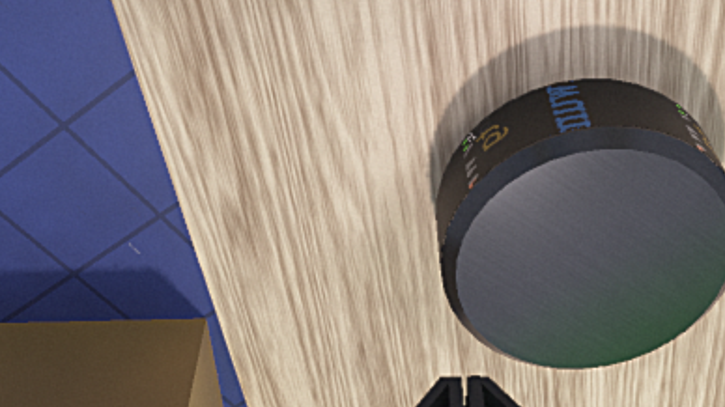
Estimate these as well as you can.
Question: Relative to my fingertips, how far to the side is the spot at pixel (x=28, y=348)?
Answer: Left: 5 inches.

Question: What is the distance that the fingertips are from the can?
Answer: 4 inches.

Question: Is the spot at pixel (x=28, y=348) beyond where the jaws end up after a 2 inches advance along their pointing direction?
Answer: Yes.

